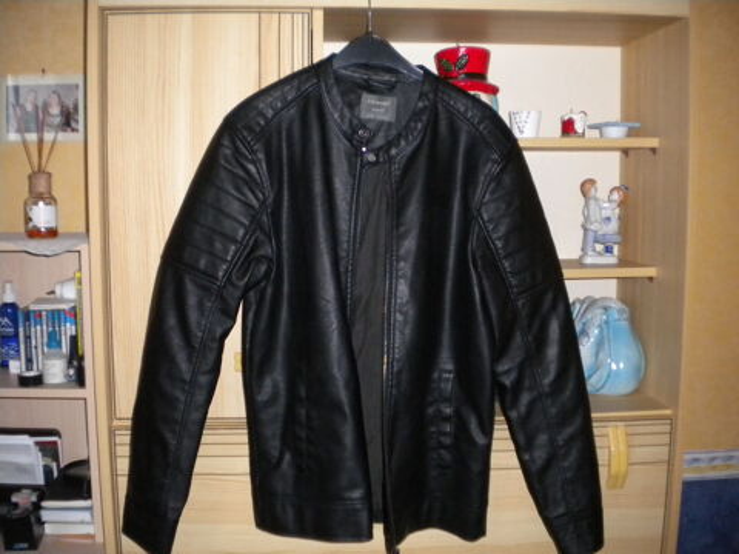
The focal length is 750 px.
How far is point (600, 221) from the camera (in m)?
1.53
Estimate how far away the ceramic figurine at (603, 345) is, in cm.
156.0
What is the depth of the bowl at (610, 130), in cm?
150.0
